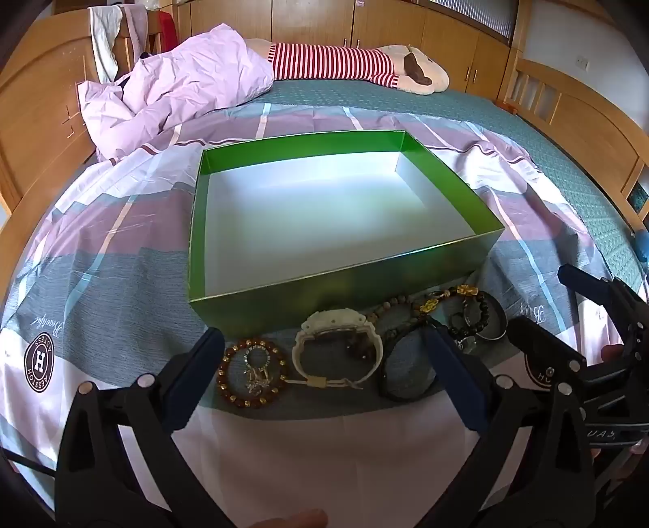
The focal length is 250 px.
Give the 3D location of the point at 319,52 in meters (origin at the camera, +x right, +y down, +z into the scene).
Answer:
(-0.021, -0.810, 0.731)

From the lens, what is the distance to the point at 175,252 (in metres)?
0.236

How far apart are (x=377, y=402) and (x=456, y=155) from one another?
1.574 feet

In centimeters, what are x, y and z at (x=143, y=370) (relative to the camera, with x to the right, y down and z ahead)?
(-15.2, 9.3, 15.3)

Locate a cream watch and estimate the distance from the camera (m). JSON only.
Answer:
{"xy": [339, 353], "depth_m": 0.191}

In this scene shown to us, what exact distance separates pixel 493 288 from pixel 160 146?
1.981 ft

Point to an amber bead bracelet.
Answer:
(252, 374)

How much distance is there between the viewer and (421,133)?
19.02 inches

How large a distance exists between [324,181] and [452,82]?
1377 millimetres

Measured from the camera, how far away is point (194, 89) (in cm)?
43.9

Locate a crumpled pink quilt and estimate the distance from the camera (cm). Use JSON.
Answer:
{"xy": [179, 94], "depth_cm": 42.3}

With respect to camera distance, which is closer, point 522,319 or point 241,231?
point 522,319

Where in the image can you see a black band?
(406, 366)

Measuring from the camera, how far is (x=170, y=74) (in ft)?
1.326

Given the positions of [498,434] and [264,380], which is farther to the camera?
[264,380]

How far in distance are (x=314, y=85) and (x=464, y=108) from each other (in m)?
0.607

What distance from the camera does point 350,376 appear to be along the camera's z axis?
179mm

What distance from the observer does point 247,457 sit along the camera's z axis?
131mm

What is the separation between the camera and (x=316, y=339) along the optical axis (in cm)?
19.8

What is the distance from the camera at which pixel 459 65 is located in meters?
0.943

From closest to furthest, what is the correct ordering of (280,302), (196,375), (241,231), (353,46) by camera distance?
(196,375)
(280,302)
(241,231)
(353,46)

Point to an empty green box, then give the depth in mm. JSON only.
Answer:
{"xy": [333, 280], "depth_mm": 162}
